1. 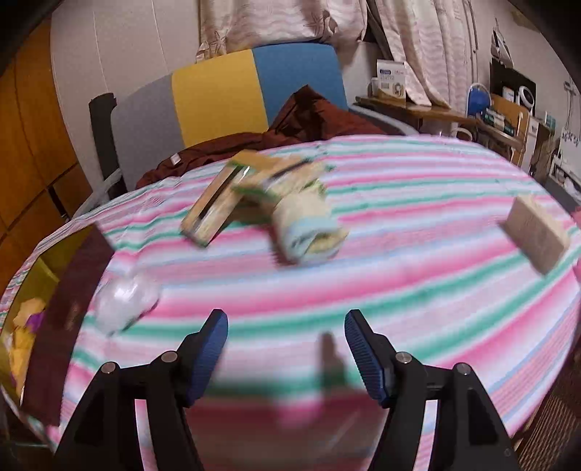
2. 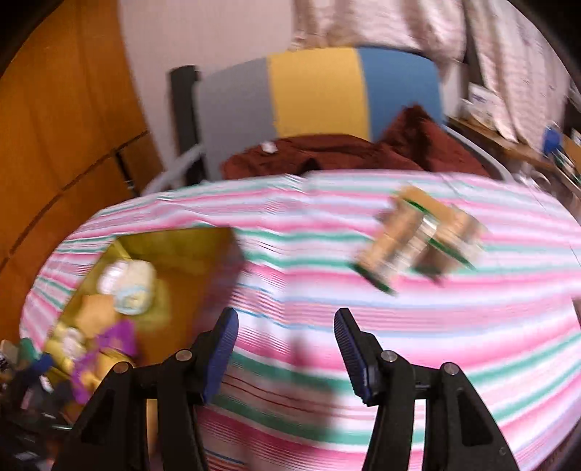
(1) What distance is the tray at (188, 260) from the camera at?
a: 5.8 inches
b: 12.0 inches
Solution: b
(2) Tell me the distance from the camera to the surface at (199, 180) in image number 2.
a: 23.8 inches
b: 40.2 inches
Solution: b
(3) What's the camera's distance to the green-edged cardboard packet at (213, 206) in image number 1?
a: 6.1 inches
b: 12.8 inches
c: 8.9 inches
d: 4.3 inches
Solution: c
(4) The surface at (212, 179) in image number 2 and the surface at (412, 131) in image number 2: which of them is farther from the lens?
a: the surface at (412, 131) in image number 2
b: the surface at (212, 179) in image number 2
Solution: b
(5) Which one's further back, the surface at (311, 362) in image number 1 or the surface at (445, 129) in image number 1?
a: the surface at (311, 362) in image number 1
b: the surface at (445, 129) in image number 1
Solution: b
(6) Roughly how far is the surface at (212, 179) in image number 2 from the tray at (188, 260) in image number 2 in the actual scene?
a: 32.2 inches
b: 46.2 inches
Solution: a
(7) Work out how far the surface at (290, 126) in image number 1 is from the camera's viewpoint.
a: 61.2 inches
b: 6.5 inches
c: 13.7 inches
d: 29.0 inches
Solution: d
